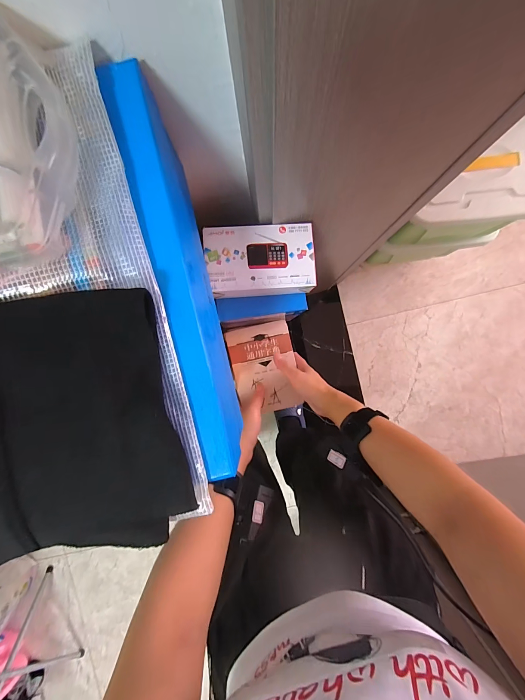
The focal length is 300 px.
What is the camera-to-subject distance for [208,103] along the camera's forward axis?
269mm

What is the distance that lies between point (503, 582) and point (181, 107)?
18.22 inches

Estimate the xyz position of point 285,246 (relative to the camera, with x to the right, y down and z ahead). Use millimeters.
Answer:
(29, -135, 391)

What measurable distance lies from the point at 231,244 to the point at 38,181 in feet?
0.776

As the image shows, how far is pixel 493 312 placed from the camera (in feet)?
3.893

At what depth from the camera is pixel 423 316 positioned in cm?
118.4

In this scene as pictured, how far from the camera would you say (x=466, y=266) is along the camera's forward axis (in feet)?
3.952

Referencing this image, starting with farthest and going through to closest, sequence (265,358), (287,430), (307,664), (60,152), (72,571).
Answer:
(72,571) → (287,430) → (265,358) → (307,664) → (60,152)

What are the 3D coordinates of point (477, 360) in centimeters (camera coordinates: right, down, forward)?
(85.1, 4.4, 119.1)

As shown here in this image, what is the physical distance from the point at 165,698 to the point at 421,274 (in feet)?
4.321

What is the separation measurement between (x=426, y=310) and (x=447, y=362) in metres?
0.222

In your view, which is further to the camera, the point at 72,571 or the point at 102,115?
the point at 72,571

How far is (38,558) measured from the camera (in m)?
1.243

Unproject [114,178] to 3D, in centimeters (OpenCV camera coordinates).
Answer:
(-9.6, -11.1, 19.5)

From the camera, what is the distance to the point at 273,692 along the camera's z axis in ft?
0.610

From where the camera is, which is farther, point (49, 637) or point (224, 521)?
point (49, 637)

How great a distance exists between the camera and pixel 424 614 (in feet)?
1.101

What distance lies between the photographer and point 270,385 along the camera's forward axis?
0.523 m

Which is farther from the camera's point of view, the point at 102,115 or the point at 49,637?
the point at 49,637

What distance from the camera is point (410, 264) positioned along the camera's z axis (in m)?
1.173

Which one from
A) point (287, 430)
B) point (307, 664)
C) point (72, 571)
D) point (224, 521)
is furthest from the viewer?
point (72, 571)

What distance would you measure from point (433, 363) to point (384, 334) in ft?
0.744
